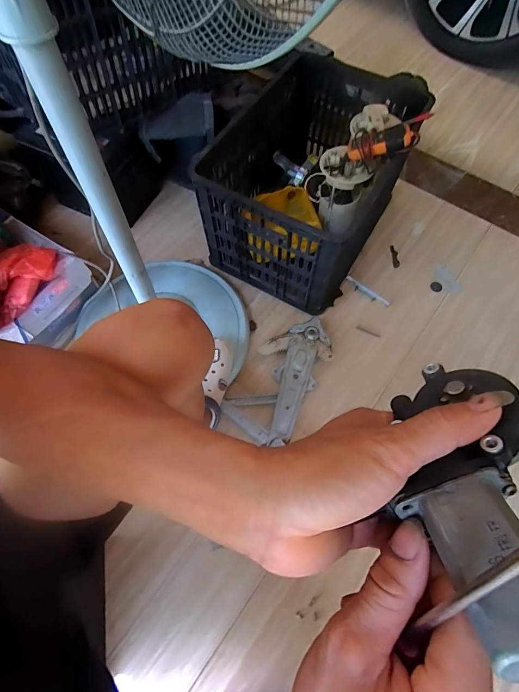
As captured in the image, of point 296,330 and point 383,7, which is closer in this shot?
point 296,330

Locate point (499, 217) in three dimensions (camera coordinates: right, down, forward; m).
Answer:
(0.651, -0.349, 0.967)

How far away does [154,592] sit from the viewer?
0.621m

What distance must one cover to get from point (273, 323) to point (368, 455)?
686mm

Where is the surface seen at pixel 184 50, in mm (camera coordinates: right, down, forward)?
(-62, -243, 293)

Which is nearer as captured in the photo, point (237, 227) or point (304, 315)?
point (237, 227)

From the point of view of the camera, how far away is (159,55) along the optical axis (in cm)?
69.7

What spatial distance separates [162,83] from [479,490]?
928 millimetres

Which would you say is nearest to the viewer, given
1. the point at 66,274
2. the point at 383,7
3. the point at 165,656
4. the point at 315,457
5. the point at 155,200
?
the point at 315,457

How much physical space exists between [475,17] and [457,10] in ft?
0.196

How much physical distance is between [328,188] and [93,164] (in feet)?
1.728

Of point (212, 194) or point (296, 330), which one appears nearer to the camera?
point (212, 194)

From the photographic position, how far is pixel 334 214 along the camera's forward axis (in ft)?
2.691

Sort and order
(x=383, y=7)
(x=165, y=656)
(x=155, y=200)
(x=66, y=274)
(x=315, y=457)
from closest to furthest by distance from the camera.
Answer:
(x=315, y=457) < (x=165, y=656) < (x=66, y=274) < (x=155, y=200) < (x=383, y=7)

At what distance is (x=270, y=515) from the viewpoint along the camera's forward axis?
0.557ft

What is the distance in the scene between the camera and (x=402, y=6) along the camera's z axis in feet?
4.288

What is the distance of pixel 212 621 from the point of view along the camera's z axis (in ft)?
1.989

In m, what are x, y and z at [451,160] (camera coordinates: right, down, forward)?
(0.561, -0.542, 1.044)

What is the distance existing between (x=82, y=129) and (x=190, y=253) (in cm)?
53.0

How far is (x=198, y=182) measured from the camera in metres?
0.658

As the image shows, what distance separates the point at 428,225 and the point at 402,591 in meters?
0.981

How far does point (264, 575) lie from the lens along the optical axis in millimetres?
626

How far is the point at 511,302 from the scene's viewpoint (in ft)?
2.757
